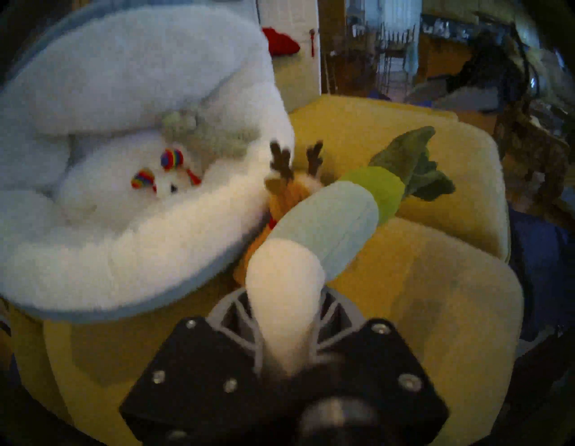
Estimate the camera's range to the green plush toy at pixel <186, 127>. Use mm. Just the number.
292

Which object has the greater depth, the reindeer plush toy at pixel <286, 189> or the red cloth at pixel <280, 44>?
red cloth

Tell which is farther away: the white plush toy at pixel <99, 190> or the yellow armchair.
white plush toy

